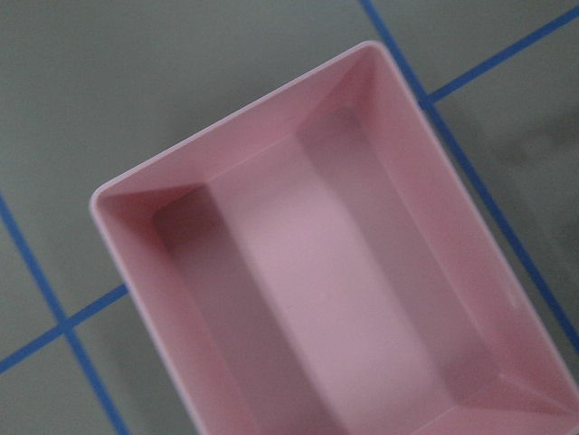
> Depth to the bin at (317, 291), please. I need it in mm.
approximately 404 mm
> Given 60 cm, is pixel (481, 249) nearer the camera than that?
yes
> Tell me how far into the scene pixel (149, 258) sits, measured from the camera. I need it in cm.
approximately 38.2 cm
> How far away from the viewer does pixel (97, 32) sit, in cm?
approximately 42.1 cm
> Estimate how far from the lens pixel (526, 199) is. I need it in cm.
approximately 41.9 cm
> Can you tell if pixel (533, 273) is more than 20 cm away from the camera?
yes
